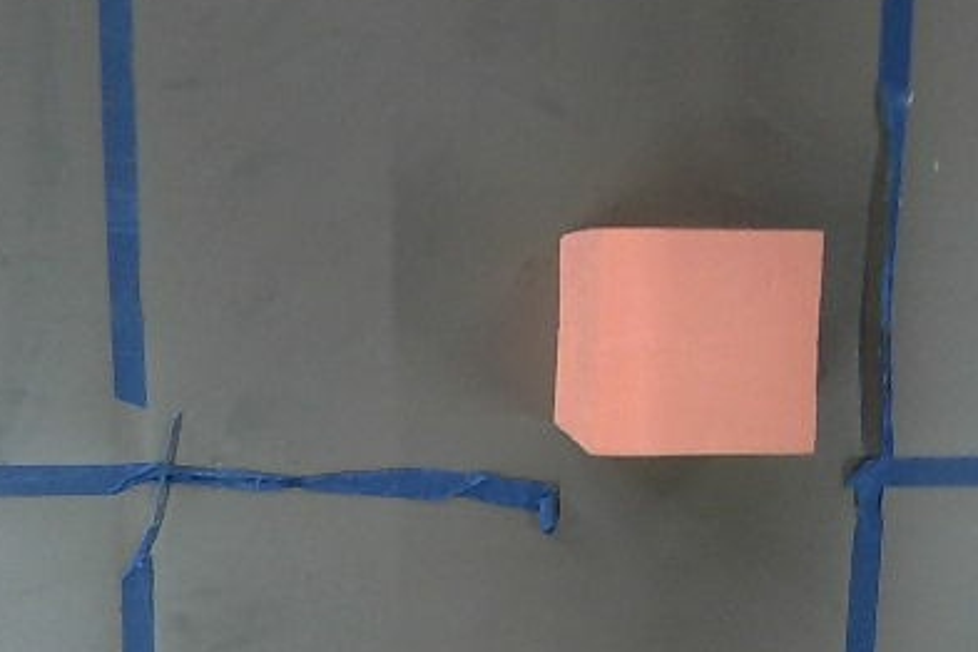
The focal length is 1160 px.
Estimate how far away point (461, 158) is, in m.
0.35
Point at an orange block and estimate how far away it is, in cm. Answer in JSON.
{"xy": [688, 327], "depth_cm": 30.4}
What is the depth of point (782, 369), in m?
0.31
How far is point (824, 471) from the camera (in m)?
0.38
